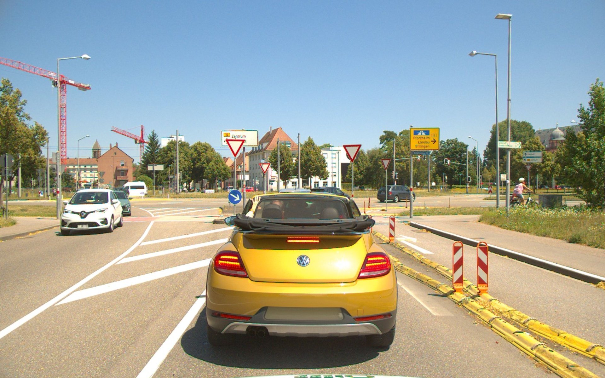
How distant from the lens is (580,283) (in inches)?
331

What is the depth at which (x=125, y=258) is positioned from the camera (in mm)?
11364

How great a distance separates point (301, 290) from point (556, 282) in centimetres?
606

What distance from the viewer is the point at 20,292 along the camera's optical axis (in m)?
7.78

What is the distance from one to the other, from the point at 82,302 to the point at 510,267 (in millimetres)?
7831

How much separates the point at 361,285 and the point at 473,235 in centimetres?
1220

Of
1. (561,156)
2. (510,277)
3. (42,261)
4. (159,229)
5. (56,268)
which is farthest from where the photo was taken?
(561,156)

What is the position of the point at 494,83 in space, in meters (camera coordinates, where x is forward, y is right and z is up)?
(32.93, 12.13, 6.35)

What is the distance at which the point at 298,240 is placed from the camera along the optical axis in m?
4.54

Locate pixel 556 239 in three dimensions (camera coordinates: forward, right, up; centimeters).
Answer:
(1375, 672, -138)

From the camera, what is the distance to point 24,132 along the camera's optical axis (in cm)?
3482

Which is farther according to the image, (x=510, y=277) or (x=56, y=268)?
(x=56, y=268)

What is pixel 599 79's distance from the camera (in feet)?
76.5

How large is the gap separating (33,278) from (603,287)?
31.5 ft

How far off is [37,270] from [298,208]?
675cm

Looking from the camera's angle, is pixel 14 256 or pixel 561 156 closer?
pixel 14 256

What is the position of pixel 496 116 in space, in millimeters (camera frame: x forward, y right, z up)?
(32885, 12205, 4302)

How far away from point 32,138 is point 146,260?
2926 cm

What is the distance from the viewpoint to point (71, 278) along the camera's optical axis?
29.3 feet

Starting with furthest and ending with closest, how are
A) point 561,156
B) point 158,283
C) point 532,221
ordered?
point 561,156
point 532,221
point 158,283

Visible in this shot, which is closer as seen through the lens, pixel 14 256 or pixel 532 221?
pixel 14 256

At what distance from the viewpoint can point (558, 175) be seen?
24.1 metres

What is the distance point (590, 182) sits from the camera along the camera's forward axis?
2457 cm
